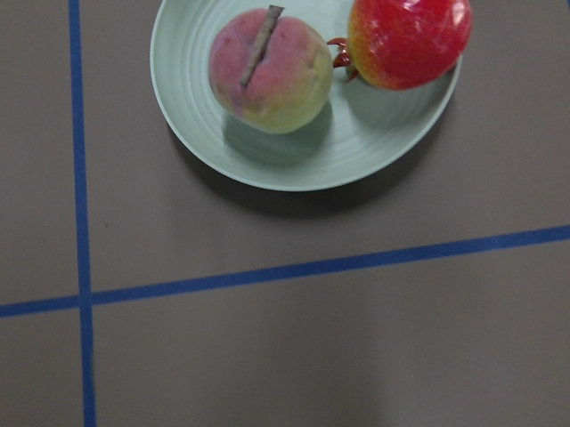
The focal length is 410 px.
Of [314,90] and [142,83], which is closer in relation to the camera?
[314,90]

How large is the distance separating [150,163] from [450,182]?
235 millimetres

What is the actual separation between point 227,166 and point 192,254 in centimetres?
7.6

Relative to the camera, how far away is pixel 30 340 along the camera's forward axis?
0.32 metres

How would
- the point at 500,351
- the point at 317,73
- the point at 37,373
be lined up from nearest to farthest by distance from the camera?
the point at 317,73 < the point at 500,351 < the point at 37,373

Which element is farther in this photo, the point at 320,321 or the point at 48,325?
the point at 48,325

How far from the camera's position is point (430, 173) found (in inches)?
12.22

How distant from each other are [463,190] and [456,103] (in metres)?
0.07

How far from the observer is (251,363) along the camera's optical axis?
11.98 inches

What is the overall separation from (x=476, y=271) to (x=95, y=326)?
29.1cm

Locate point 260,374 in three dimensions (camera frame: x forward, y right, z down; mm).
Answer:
(303, -18, 120)

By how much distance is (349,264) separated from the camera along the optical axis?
30.7 cm

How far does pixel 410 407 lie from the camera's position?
28.9cm

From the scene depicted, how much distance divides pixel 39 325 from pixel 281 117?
25.2cm

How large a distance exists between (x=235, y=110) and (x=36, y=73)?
0.22 m

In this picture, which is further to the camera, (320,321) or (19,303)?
(19,303)

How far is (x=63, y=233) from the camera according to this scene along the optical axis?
334 mm

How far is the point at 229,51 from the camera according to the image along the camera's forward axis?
0.25 m

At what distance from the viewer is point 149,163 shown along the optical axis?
0.34m

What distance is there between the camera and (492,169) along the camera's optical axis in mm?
306

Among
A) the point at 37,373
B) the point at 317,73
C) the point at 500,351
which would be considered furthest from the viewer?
the point at 37,373

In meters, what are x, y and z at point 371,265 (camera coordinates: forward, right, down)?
(0.305, 0.064, 0.040)

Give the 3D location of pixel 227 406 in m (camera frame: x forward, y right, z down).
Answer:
(0.302, -0.042, 0.143)
